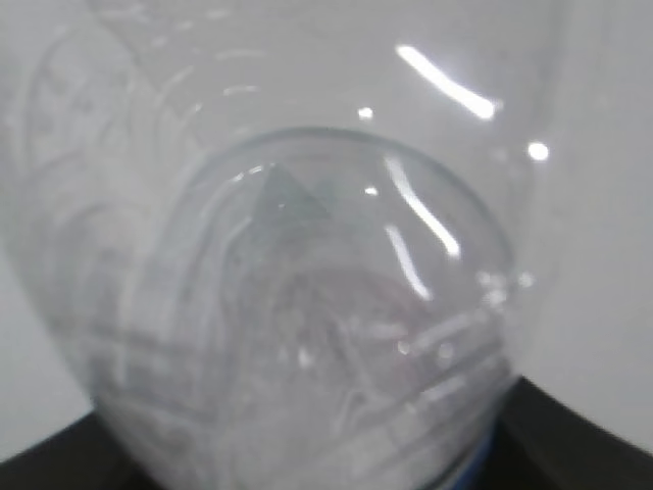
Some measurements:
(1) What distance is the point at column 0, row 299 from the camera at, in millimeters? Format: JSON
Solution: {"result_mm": 289}
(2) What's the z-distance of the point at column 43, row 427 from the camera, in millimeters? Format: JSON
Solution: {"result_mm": 289}
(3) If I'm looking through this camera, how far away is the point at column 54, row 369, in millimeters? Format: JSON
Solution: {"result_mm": 312}
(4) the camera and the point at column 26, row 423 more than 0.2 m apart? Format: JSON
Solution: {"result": true}
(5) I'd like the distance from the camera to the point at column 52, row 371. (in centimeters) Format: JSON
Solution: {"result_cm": 30.9}
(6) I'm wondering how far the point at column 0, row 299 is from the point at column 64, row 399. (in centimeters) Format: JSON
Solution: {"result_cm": 7.3}
